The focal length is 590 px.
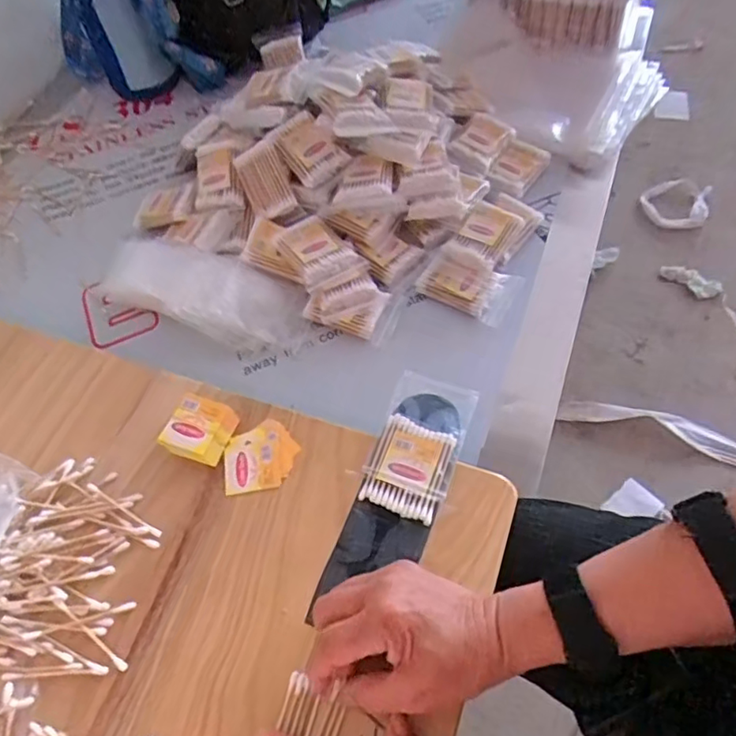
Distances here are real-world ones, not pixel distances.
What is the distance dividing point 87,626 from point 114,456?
0.13m

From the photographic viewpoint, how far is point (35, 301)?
0.65 metres

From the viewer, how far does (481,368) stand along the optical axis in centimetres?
56.7

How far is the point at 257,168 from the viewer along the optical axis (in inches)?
24.58

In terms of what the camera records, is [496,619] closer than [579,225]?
Yes

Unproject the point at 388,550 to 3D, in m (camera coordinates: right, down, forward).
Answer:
(0.014, 0.130, 0.420)

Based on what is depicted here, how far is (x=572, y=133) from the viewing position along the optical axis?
2.304 feet

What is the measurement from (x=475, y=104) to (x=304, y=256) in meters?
0.32

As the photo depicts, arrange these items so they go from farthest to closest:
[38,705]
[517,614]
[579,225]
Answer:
1. [579,225]
2. [38,705]
3. [517,614]

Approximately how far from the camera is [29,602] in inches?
16.08

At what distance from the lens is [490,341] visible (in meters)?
0.57

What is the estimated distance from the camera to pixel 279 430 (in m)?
0.48

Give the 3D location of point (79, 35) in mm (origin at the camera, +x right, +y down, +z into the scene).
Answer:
(-379, -436, 775)

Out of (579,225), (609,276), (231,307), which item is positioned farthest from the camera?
(609,276)

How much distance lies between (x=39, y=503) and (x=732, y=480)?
3.208ft

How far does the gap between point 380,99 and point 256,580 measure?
0.48 m

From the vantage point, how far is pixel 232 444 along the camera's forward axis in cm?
47.6

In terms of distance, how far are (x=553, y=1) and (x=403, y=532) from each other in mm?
746

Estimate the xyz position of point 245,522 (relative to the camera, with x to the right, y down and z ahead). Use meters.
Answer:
(-0.092, 0.116, 0.442)

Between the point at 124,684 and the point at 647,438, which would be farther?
the point at 647,438

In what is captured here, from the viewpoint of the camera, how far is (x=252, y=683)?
379 millimetres

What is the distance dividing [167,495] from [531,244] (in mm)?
431

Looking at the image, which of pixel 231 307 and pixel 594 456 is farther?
pixel 594 456
